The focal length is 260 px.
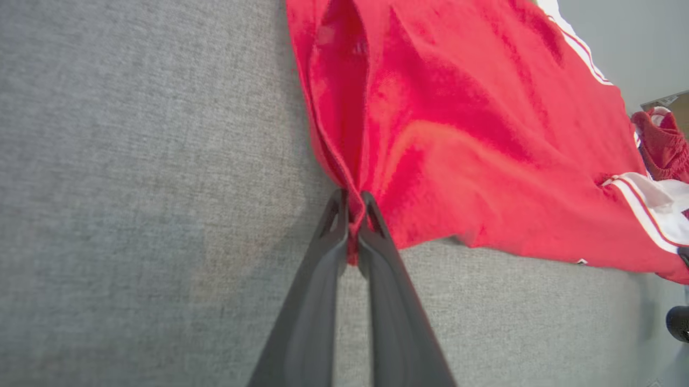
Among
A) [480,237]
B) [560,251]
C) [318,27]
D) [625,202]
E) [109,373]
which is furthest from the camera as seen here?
[625,202]

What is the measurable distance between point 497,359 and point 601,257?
14.4cm

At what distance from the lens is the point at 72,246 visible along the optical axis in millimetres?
74

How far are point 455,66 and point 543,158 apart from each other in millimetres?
96

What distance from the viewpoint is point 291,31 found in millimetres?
109

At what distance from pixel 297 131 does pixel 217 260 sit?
58 mm

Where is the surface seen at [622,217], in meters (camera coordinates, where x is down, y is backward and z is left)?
(0.029, -0.212, -0.238)

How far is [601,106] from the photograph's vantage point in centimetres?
26.4

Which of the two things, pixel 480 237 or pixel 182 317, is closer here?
pixel 182 317

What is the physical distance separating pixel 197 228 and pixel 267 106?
53 millimetres

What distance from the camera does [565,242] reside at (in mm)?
183

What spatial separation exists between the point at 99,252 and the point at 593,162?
33.7 centimetres

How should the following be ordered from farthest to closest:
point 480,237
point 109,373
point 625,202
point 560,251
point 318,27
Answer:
1. point 625,202
2. point 560,251
3. point 480,237
4. point 318,27
5. point 109,373

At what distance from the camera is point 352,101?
0.116m

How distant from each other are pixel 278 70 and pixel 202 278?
0.281 feet

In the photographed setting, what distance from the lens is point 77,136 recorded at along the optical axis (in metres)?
0.078

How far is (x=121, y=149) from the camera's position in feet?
0.270

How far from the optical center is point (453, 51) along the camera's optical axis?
0.526ft

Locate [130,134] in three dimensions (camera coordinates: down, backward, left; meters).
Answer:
(-0.016, -0.084, 0.070)

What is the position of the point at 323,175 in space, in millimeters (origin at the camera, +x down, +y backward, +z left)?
(-4, -112, 9)

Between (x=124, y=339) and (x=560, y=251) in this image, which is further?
(x=560, y=251)

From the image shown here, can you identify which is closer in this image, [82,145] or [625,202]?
[82,145]

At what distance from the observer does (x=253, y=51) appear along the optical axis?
107 millimetres
